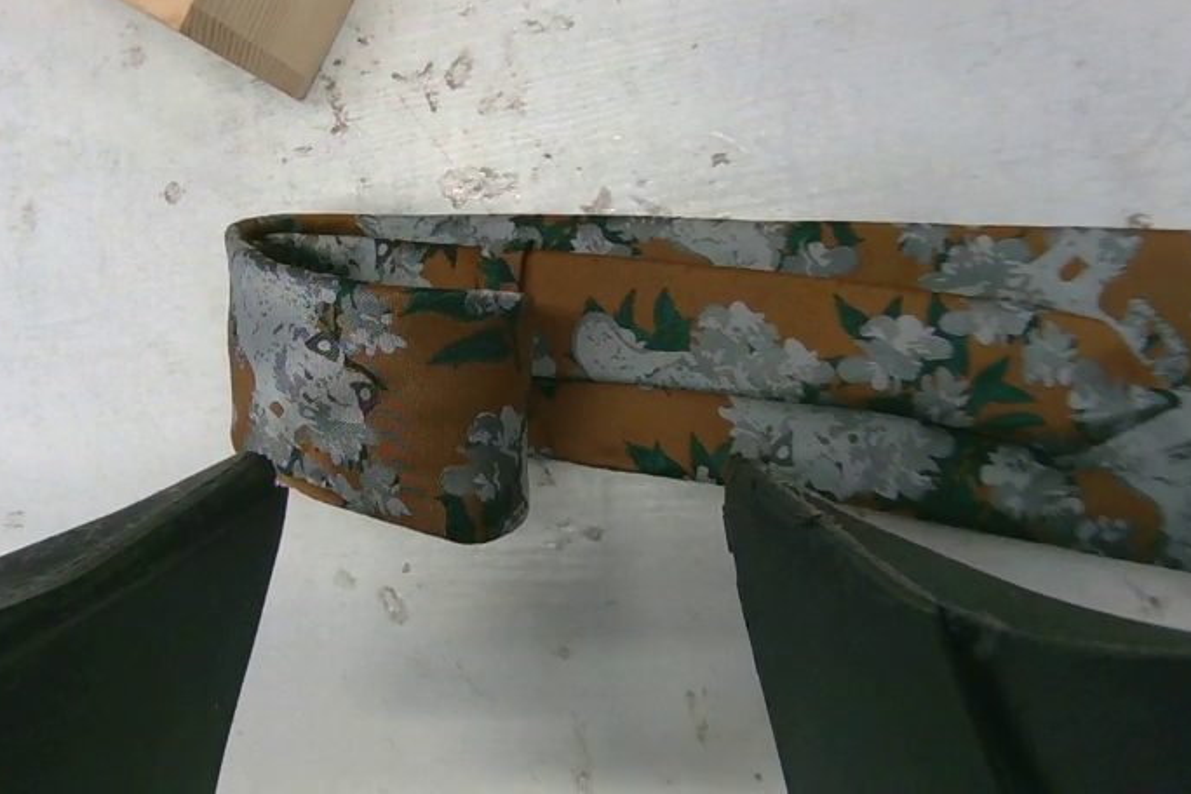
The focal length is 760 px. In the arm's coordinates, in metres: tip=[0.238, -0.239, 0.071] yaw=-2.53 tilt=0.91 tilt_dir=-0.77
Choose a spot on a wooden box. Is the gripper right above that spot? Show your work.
Wooden box: at (258, 9)
Where the gripper would land: (507, 467)
Error right in the picture ≈ -0.070 m
Error up in the picture ≈ 0.110 m
Picture right, in the arm's axes = (cos(yaw), sin(yaw)) = (cos(-2.53), sin(-2.53)) = (-0.819, -0.574)
Picture up, in the arm's axes = (-sin(yaw), cos(yaw)) = (0.574, -0.819)
Move = error right × picture right + error up × picture up = -0.070 × (-0.819, -0.574) + 0.110 × (0.574, -0.819) = (0.120, -0.050) m
Target = tip + move = (0.238, -0.239) + (0.120, -0.050) = (0.358, -0.289) m
Length of the move = √(0.120² + (-0.050)²) = 0.130 m
Lined up (within 0.02 m)? 0.130 ≥ 0.02, so no
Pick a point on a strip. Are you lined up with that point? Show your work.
Strip: at (996, 380)
Where the gripper would land: (507, 467)
Error right in the picture ≈ 0.102 m
Error up in the picture ≈ 0.019 m
Picture right, in the arm's axes = (cos(yaw), sin(yaw)) = (cos(-2.53), sin(-2.53)) = (-0.819, -0.574)
Picture up, in the arm's axes = (-sin(yaw), cos(yaw)) = (0.574, -0.819)
Move = error right × picture right + error up × picture up = 0.102 × (-0.819, -0.574) + 0.019 × (0.574, -0.819) = (-0.073, -0.074) m
Target = tip + move = (0.238, -0.239) + (-0.073, -0.074) = (0.165, -0.313) m
Length of the move = √((-0.073)² + (-0.074)²) = 0.104 m
Lined up (within 0.02 m)? 0.104 ≥ 0.02, so no
